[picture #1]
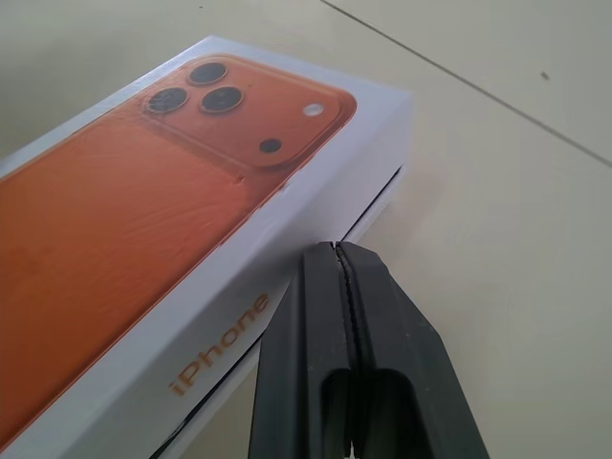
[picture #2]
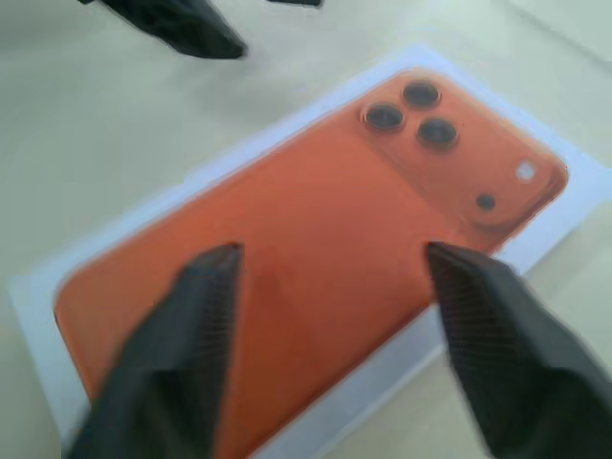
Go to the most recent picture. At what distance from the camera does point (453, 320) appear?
0.085 m
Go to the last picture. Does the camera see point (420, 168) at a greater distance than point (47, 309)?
yes
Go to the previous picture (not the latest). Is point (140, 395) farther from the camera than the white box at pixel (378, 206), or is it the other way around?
the white box at pixel (378, 206)
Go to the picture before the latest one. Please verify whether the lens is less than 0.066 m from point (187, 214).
no
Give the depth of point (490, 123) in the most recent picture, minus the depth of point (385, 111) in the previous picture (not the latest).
0.034 m
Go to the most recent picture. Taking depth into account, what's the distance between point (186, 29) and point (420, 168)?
0.126 m
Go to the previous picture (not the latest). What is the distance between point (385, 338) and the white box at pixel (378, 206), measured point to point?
0.075 m
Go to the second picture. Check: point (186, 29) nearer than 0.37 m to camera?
yes
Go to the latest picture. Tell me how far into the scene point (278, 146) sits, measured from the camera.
0.151 m
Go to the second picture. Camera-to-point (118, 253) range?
0.126 m
